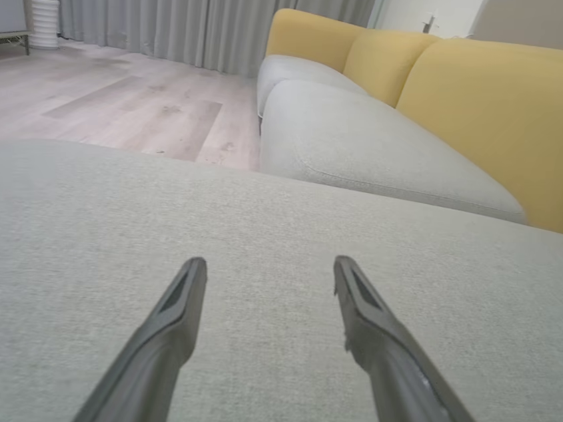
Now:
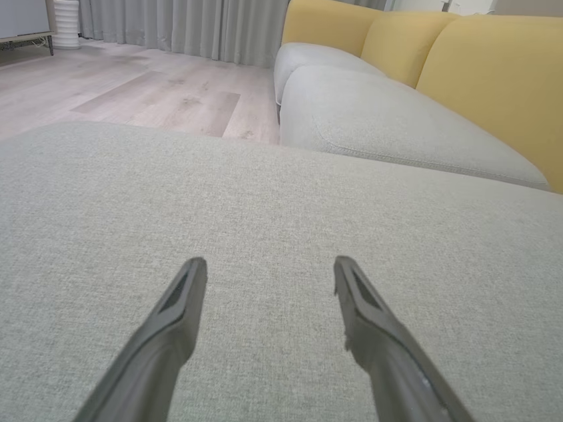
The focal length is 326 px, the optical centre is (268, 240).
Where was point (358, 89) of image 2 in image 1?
[339, 109]
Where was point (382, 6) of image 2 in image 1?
[365, 23]
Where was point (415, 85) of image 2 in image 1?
[395, 104]
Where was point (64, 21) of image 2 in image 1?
[43, 21]
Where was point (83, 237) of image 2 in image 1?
[11, 297]
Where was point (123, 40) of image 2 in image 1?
[104, 42]
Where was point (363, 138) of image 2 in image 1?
[342, 163]
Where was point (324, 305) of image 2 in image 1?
[288, 386]
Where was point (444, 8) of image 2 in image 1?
[425, 29]
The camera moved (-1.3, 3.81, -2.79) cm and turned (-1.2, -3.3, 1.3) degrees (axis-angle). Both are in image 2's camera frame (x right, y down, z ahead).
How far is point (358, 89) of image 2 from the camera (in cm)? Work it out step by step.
In image 1: (339, 109)
Lens distortion: small
Without the rotation = (339, 109) rotated by (1.2, 3.3, -1.3) degrees = (357, 97)
Shift in y = 97 − 89 = 8 px, too small to triangulate
Estimated depth ≈ 100.5 cm
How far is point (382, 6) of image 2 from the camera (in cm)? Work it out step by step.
In image 1: (365, 23)
Lens distortion: too large to triangulate
Estimated depth ≈ 313.5 cm
